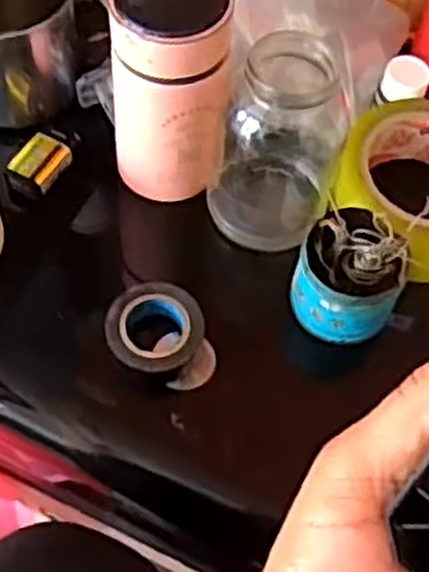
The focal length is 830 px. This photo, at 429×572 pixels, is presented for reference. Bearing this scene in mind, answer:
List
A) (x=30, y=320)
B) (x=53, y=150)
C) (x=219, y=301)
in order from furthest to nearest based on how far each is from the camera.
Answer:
(x=30, y=320)
(x=219, y=301)
(x=53, y=150)

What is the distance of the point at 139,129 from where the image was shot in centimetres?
46.6

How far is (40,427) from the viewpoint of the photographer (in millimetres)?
482

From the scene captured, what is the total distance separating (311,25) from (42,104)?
17.7 cm

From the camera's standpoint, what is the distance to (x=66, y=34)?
50.5cm

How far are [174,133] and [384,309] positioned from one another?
15.1cm

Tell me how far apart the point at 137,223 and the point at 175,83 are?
0.17 meters

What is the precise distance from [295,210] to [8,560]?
241 millimetres

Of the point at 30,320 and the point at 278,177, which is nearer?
the point at 278,177

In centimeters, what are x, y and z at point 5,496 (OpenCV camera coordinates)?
(-13.4, 13.4, 54.9)

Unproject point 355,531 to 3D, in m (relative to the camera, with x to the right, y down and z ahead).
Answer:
(0.038, 0.066, 0.232)

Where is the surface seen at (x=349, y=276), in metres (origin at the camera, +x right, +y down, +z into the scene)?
(0.074, -0.005, 0.458)

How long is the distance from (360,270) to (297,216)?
57 mm

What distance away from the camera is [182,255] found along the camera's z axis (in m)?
0.58

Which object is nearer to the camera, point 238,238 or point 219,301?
point 238,238

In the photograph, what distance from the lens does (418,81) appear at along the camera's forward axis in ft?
1.70

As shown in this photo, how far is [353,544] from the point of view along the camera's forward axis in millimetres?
231

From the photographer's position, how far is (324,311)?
44.8cm

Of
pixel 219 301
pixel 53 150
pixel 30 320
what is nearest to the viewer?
pixel 53 150

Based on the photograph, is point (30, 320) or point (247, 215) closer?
point (247, 215)

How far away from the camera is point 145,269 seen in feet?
1.94

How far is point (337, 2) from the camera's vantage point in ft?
1.69

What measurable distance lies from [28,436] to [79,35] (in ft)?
0.80
